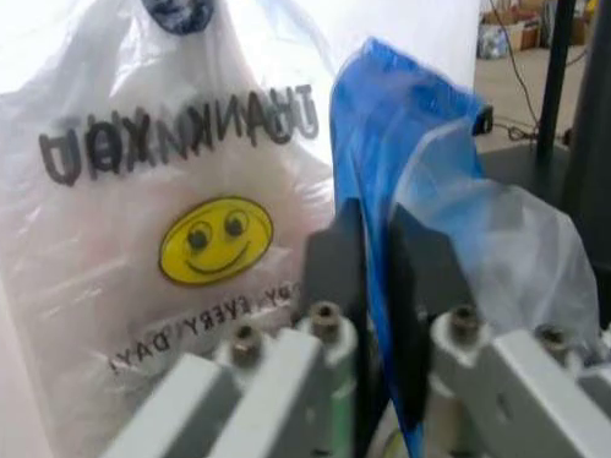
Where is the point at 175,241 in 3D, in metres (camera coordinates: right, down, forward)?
(-0.119, 0.009, 0.376)

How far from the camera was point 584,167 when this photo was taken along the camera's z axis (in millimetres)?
680

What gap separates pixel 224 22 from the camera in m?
0.354

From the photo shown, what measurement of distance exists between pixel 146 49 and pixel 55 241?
13.4 cm

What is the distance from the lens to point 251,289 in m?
0.417

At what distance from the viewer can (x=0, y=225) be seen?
30.0 centimetres

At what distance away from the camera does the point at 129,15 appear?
32.3cm

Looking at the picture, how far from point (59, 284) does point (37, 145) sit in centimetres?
8.3

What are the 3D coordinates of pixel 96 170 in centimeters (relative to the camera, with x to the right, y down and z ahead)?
(-16.6, -3.5, 32.8)

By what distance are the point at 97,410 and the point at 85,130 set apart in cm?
18.0

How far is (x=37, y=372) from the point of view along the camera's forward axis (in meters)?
0.334

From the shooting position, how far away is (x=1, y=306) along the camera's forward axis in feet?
1.117

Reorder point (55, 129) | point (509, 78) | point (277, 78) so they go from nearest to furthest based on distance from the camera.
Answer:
point (55, 129) → point (277, 78) → point (509, 78)

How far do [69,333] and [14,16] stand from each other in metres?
0.184

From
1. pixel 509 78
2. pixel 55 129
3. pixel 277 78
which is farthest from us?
pixel 509 78

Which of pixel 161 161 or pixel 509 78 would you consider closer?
pixel 161 161

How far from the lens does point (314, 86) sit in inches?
15.52

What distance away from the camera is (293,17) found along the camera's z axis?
39.4 centimetres

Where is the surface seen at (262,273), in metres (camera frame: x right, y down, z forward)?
(-0.043, 0.034, 0.416)

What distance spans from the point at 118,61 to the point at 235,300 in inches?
7.64

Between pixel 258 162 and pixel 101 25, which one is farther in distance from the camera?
pixel 258 162

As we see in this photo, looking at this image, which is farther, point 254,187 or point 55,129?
point 254,187

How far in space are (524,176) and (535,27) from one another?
2.989m
